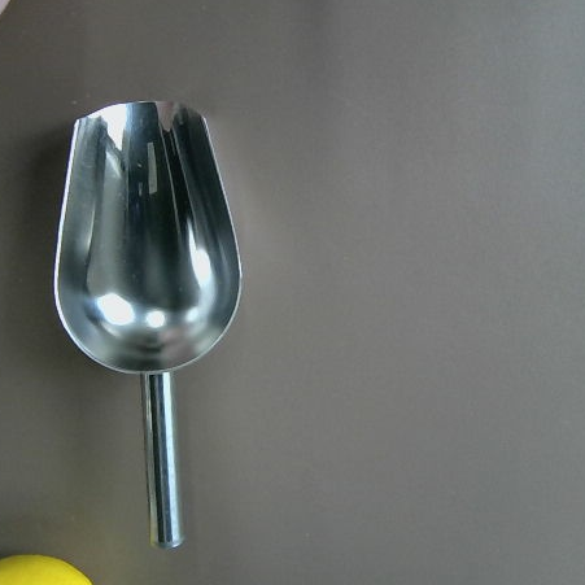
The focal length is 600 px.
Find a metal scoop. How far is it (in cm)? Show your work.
Location: (145, 254)
Edges: (147, 103), (147, 474)
Apparent span = 474 - 103 = 371 px
True span ~ 20.2 cm
Distance from the camera = focal length * true span / apparent span = 600 * 20.2 / 371 = 32.7 cm
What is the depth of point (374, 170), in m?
0.348
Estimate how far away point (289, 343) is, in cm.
36.3
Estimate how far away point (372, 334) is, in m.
0.363
